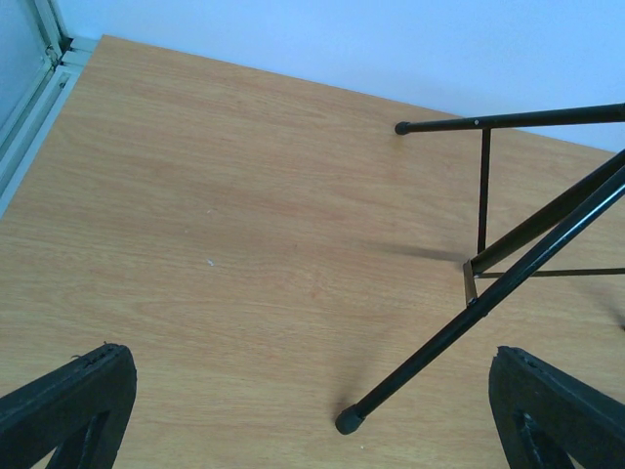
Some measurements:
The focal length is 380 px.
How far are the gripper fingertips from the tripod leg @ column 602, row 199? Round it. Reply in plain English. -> Looks like 25 centimeters.
